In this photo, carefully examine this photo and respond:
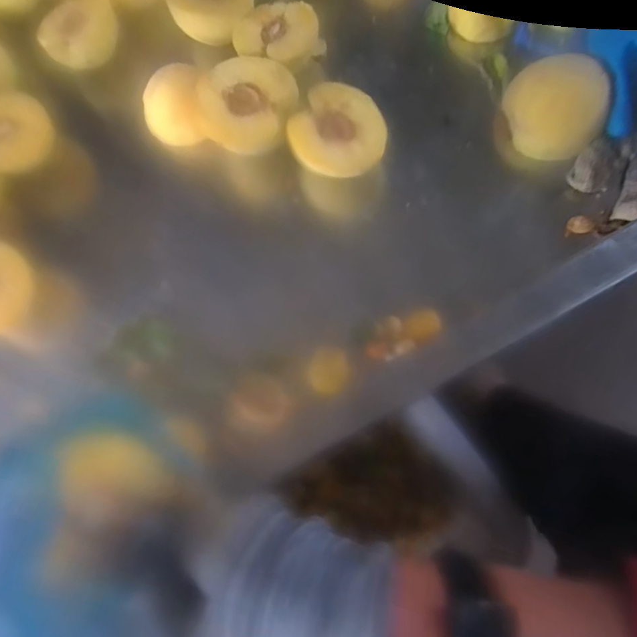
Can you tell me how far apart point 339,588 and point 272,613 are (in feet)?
0.089

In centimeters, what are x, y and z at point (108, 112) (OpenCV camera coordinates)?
(-19.6, -19.2, 42.6)

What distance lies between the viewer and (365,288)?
1.080ft

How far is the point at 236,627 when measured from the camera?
17.5cm

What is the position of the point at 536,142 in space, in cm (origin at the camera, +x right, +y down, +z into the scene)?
(15.7, -12.7, 32.8)

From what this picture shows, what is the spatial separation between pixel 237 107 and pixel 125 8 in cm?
16.1

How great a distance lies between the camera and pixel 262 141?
329 millimetres

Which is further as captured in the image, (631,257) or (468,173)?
(468,173)

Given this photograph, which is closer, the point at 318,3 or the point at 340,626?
the point at 340,626

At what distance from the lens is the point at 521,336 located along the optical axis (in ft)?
0.846

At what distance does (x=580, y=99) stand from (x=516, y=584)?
30.4 cm

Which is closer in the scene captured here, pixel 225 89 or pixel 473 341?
pixel 473 341

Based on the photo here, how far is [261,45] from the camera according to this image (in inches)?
13.91

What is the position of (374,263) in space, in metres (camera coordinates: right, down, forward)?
(0.041, -0.040, 0.333)

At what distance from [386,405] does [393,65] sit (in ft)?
0.909

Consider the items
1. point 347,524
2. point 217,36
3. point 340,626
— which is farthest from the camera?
point 347,524

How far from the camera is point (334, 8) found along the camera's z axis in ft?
1.298

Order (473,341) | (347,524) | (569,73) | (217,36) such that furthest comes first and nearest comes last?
(347,524) → (217,36) → (569,73) → (473,341)

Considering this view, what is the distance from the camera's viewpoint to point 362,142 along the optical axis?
1.061ft

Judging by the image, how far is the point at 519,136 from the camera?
33.2cm

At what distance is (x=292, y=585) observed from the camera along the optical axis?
18.0 centimetres

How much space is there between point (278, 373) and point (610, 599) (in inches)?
8.11
